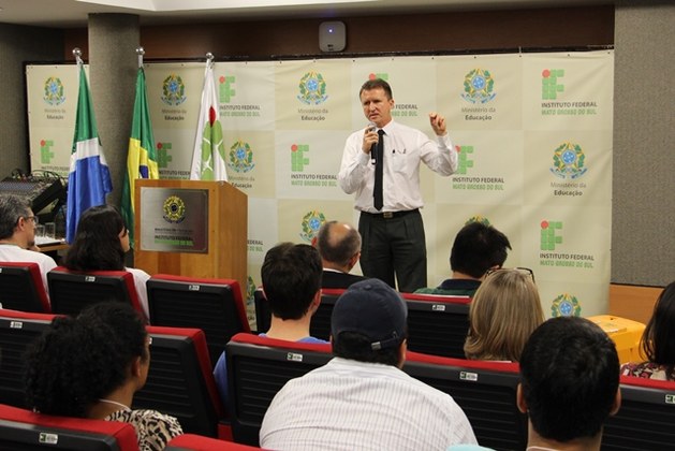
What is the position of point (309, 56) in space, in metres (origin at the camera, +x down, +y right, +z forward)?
(-1.35, -0.22, 7.08)

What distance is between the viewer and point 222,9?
700 cm

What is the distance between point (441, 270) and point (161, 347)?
408 cm

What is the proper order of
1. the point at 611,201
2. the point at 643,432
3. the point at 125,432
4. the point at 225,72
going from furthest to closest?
the point at 225,72 > the point at 611,201 > the point at 643,432 > the point at 125,432

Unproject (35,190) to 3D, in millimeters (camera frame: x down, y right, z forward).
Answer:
(-291, -2518, 7402)

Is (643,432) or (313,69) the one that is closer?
(643,432)

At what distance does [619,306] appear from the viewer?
619cm

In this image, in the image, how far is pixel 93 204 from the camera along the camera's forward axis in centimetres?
724

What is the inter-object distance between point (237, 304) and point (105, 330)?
156 centimetres

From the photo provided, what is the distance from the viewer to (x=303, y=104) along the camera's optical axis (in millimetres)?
7137

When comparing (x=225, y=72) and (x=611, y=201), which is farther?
(x=225, y=72)

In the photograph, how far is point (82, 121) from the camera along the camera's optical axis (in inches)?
289

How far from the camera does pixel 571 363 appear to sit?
175 cm

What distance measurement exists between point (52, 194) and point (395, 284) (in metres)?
3.04

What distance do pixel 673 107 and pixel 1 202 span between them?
4.32 m

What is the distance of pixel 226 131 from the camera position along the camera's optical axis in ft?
24.4

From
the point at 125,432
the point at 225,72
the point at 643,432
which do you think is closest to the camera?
the point at 125,432

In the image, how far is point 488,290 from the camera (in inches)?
116

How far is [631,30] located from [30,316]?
4545 millimetres

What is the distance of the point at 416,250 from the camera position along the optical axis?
18.9ft

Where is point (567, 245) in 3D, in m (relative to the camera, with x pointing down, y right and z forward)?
(0.14, 1.66, 6.40)

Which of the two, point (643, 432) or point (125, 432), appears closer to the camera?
point (125, 432)

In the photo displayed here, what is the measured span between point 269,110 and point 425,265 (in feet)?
7.18
